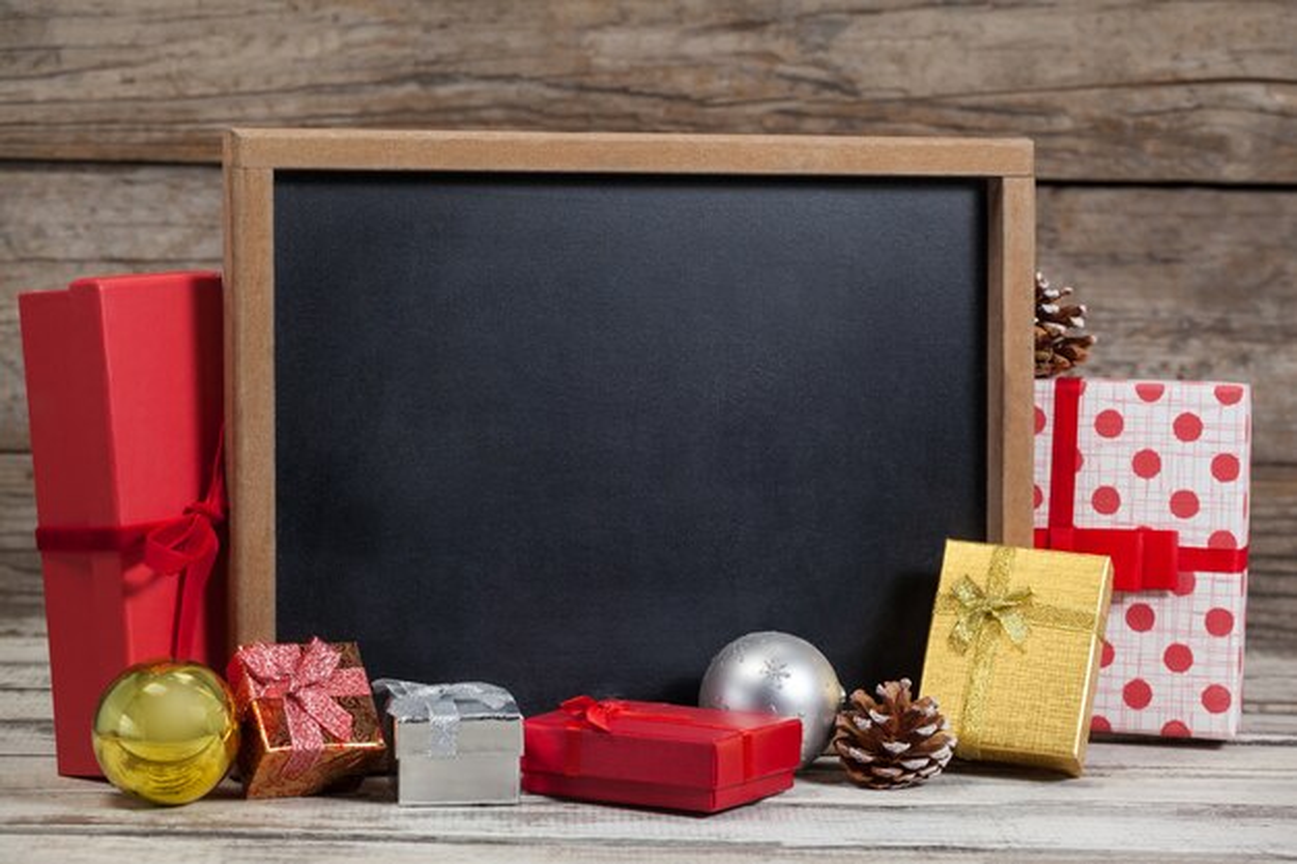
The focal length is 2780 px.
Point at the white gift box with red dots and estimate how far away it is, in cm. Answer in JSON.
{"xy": [1192, 500], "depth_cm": 144.6}
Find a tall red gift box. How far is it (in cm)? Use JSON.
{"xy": [123, 479], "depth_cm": 135.6}
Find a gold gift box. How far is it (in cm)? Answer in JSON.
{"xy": [1018, 651], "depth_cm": 139.1}
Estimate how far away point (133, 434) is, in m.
1.363
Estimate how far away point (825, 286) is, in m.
1.434
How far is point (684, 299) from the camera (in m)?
1.427
